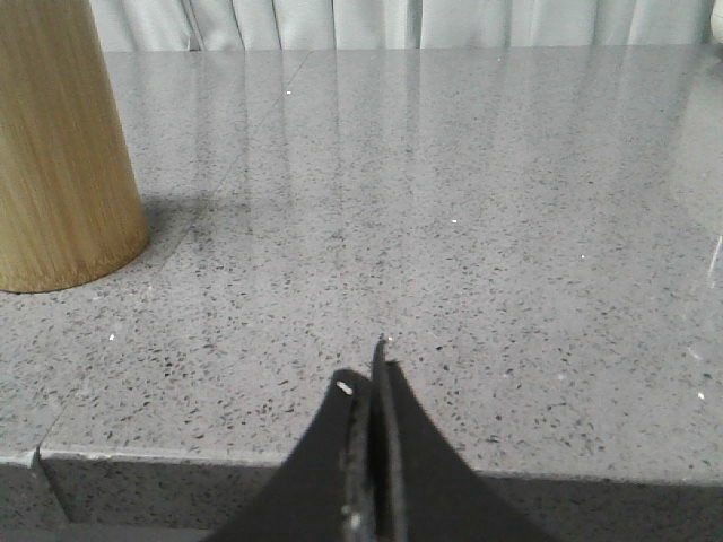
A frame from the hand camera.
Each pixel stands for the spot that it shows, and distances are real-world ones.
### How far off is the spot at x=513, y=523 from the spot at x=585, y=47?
738 millimeters

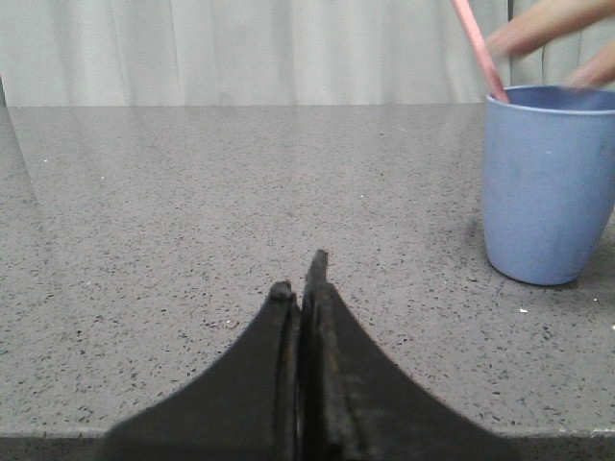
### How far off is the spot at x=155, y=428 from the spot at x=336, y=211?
327 millimeters

